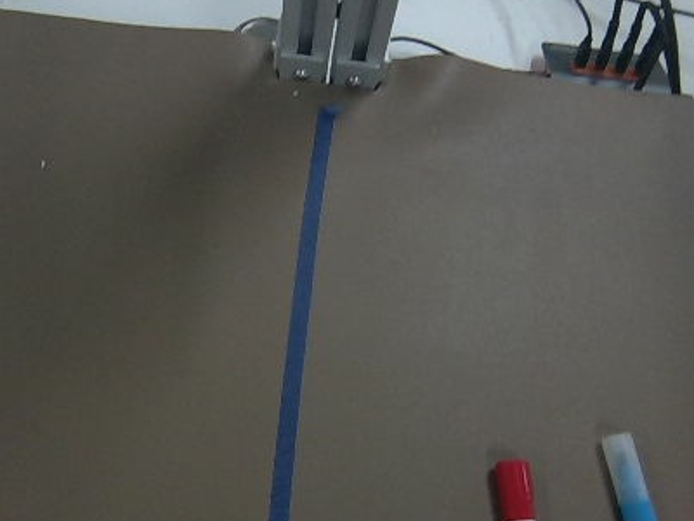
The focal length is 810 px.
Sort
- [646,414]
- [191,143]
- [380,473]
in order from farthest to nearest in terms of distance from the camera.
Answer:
[191,143]
[646,414]
[380,473]

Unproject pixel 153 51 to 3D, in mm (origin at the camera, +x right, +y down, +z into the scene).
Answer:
(-123, -132, 511)

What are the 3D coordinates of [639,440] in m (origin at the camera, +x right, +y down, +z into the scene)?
(0.155, 0.096, 0.439)

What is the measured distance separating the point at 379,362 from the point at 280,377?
0.180ft

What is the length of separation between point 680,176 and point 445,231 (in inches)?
6.04

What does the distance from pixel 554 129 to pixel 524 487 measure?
0.741ft

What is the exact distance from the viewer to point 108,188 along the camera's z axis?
466 mm

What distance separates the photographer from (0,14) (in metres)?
0.509

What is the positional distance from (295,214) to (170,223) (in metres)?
0.073

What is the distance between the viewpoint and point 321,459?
413 mm

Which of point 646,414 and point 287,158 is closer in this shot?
point 646,414

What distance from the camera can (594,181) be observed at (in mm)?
505

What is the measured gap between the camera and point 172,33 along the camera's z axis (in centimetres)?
51.8

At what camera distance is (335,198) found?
1.575ft

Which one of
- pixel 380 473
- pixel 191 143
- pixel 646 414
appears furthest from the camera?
pixel 191 143

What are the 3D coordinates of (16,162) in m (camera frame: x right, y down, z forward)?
(-0.195, -0.058, 0.466)

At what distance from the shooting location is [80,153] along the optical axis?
47.3 cm

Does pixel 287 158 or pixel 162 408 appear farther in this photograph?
pixel 287 158

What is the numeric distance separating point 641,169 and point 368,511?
0.885ft

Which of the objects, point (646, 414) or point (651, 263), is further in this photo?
point (651, 263)

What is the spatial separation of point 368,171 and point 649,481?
9.10 inches

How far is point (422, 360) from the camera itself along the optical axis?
44.3 cm

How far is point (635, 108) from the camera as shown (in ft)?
1.746
